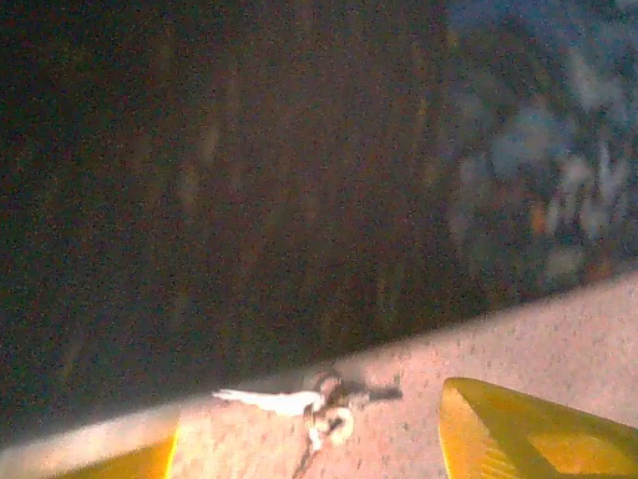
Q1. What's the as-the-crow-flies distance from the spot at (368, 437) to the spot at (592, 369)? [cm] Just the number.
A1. 19.8

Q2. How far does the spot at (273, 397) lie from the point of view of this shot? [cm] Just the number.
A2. 15.4

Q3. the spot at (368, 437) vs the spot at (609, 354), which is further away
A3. spot at (609, 354)

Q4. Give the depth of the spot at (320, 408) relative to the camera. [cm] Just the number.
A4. 17.2

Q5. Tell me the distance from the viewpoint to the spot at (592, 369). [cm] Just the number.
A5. 32.0

